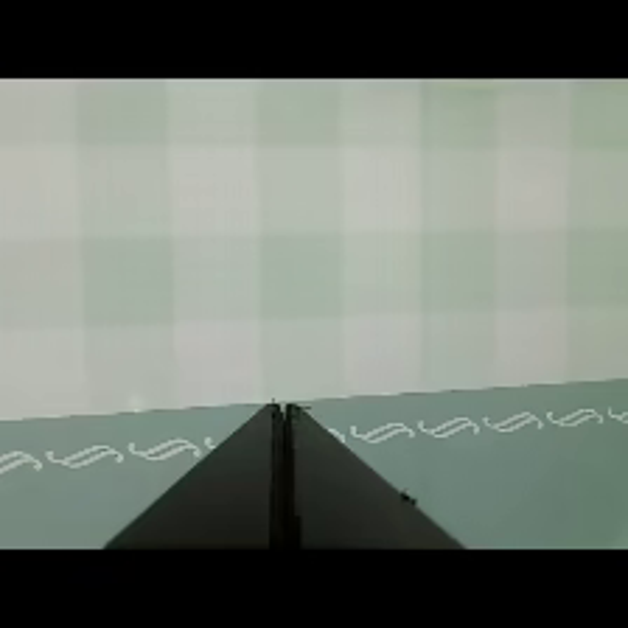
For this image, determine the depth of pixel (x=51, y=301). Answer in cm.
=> 29.4cm
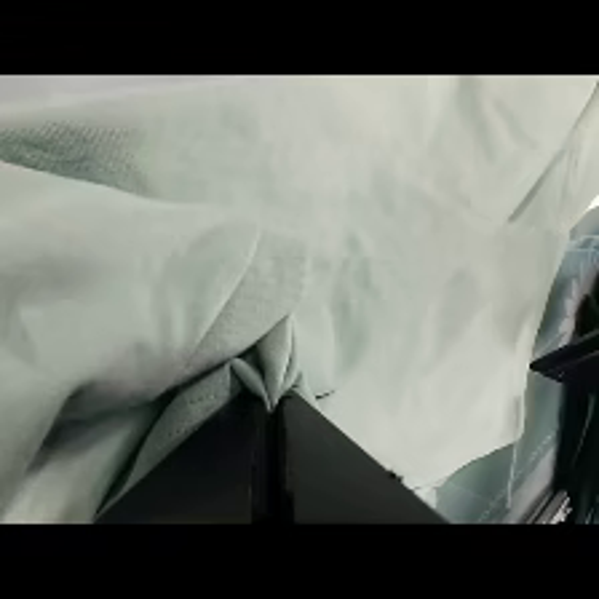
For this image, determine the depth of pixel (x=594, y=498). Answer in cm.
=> 66.0cm
